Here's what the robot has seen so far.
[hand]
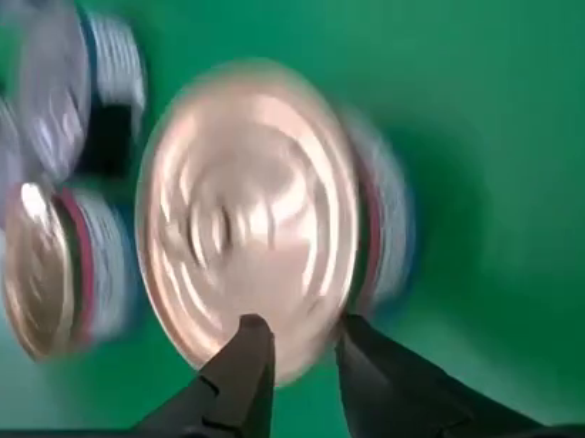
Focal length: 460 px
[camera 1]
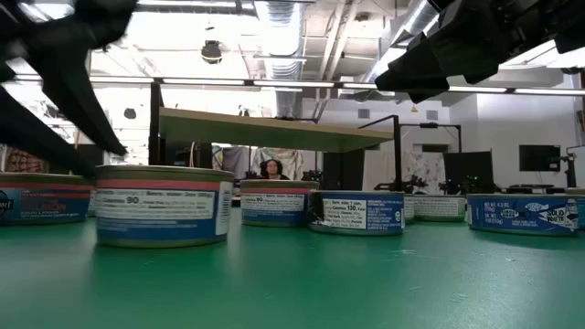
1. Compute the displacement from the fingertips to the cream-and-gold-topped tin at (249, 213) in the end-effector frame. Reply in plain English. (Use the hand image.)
1.3 cm to the left, 2.5 cm up and 2.3 cm forward, gripper frame.
